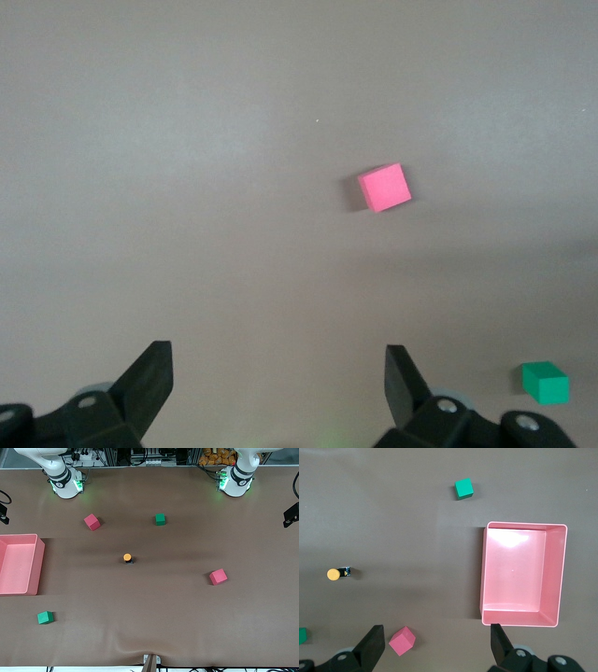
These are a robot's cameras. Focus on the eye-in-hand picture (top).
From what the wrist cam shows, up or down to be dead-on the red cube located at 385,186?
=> up
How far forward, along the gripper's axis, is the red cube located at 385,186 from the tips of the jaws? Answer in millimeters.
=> 400
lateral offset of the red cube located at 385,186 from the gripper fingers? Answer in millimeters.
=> right by 137
